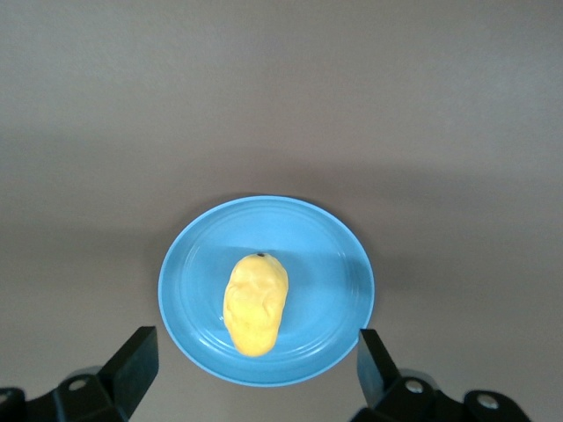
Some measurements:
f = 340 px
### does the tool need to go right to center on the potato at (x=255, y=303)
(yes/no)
No

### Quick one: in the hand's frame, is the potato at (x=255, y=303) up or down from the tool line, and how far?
Down 2.6 centimeters

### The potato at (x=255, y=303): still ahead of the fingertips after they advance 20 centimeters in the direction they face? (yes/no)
No

